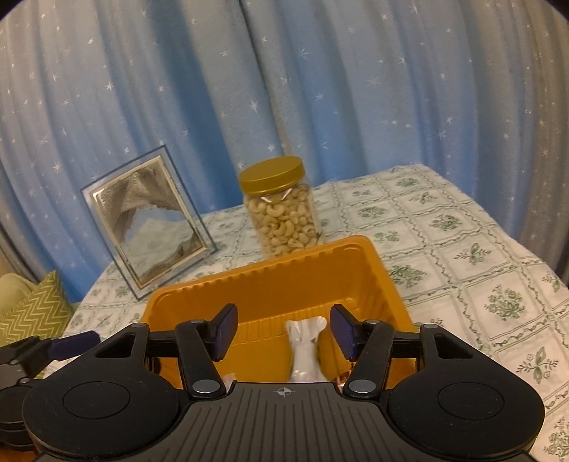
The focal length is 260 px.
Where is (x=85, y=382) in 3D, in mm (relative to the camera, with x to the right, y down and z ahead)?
(-50, 35, 47)

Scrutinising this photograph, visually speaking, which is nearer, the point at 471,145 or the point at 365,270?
the point at 365,270

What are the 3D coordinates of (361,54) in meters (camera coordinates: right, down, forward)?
(0.176, -0.434, 0.469)

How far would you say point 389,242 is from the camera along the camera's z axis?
14.32 inches

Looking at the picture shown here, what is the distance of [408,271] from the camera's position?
0.307 meters

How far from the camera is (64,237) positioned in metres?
0.820

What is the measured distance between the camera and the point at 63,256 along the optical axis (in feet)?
2.782

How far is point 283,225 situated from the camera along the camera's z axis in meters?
0.360

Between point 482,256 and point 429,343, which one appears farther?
point 482,256

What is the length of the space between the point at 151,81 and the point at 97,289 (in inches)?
20.61

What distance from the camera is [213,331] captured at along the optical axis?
3.81 inches

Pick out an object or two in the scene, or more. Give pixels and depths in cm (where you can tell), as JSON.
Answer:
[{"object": "silver packet", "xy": [306, 348], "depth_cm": 23.5}, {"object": "tray", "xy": [267, 270], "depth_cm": 28.7}, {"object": "green zigzag cushion", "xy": [32, 313]}]

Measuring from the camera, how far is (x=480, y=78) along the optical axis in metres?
0.460

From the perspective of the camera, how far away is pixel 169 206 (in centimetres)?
42.6

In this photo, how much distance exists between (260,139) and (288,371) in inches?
19.62

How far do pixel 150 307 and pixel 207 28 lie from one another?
55.2 cm

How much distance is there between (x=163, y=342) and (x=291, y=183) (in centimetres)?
28.5

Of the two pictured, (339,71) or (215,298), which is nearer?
(215,298)
